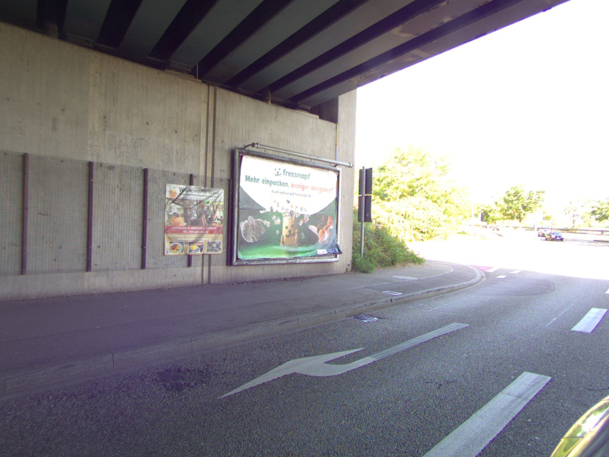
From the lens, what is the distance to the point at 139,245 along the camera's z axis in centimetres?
778

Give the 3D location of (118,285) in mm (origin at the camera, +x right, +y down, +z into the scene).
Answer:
(-3677, 1076, 7477)

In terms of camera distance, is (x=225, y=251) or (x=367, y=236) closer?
(x=225, y=251)

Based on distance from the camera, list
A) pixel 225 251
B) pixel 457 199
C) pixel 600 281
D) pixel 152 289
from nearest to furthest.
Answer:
pixel 152 289
pixel 225 251
pixel 600 281
pixel 457 199

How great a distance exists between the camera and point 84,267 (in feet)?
23.1

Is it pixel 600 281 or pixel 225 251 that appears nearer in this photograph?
pixel 225 251

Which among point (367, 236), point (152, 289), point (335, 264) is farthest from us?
point (367, 236)

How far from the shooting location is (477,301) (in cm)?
931

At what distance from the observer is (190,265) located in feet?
28.1

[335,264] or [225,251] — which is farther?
[335,264]

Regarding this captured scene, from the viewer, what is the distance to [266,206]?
9.93 meters

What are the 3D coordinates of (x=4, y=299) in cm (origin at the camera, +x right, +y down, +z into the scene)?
(-498, 114, 615)

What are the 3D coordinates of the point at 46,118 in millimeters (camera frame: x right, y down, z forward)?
(-4549, -1870, 6583)

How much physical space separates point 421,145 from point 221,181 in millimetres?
58158

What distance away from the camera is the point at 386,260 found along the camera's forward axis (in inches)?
583

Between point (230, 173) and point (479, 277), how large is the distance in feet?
30.8

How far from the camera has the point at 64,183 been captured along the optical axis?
22.3ft

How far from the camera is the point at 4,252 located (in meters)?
6.16

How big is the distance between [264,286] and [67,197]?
436 cm

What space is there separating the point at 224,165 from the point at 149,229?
233cm

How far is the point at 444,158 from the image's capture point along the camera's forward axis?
202 ft

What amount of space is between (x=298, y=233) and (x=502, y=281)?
728cm

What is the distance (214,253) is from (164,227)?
1354mm
